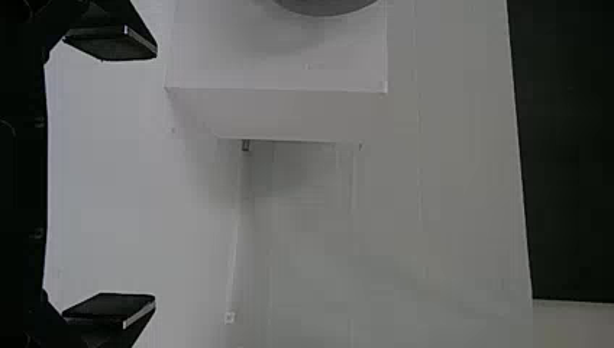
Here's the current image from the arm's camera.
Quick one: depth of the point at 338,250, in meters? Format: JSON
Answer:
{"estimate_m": 1.038}
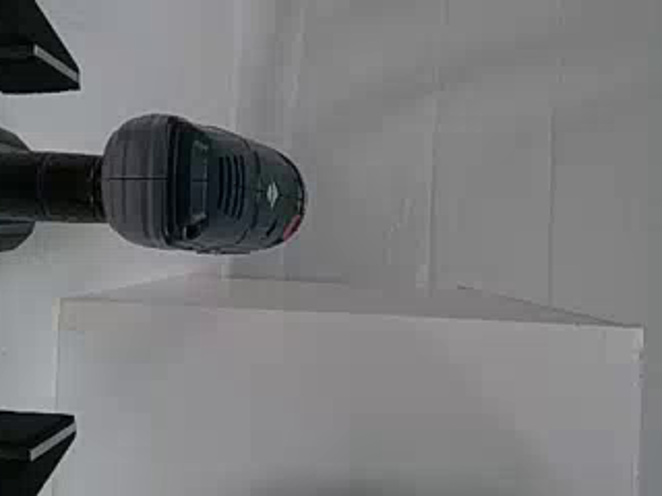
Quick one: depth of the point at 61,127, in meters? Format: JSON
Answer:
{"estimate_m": 0.299}
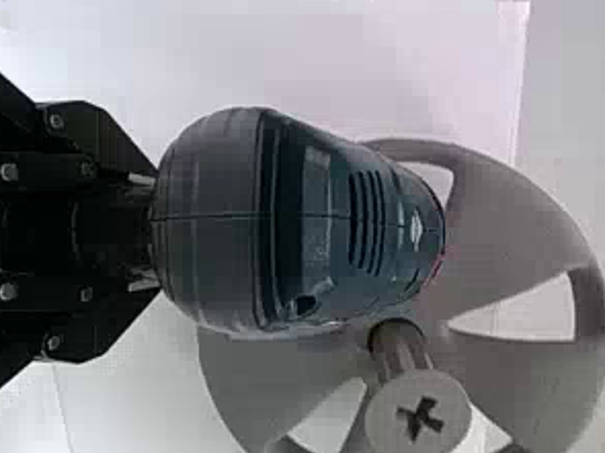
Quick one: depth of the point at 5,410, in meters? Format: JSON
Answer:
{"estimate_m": 0.386}
